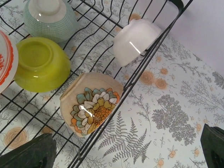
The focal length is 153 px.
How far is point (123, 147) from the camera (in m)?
0.33
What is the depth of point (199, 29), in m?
0.38
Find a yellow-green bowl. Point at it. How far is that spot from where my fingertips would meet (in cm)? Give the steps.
Where the fingertips would meet: pixel (128, 141), depth ≈ 9.5 cm
Yellow-green bowl: pixel (41, 64), depth ≈ 27.2 cm
Forward = object depth - fingertip depth = 27.2 - 9.5 = 17.7 cm
Right of the fingertips ≈ -15.2 cm
Down from the fingertips ≈ -7.4 cm
Total distance = sqrt(forward^2 + right^2 + down^2) = sqrt(17.7^2 + (-15.2)^2 + (-7.4)^2) = 24.5 cm
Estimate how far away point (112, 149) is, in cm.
31.9
